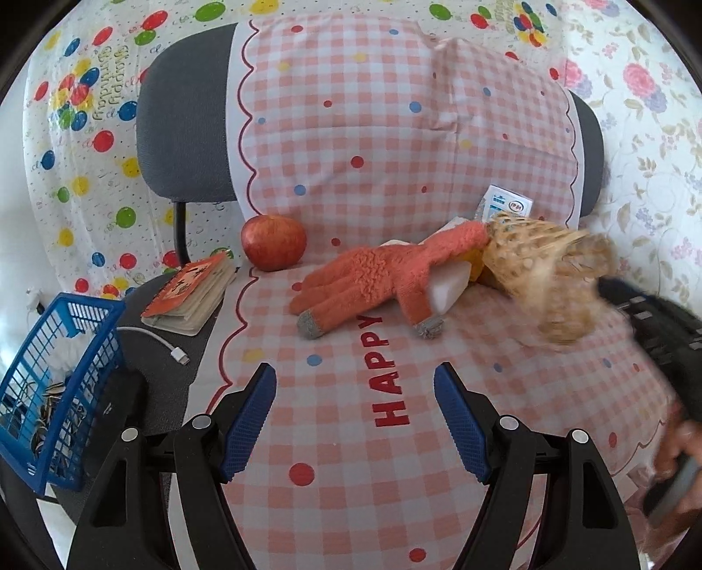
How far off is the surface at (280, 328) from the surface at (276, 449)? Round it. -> 11 cm
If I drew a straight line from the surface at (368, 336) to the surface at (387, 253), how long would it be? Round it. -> 8 cm
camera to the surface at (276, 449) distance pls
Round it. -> 15 cm
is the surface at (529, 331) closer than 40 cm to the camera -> Yep
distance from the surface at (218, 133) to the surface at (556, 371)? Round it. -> 44 cm
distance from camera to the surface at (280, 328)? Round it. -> 24 cm
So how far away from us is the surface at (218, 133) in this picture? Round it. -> 25 cm
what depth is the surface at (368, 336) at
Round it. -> 23 cm
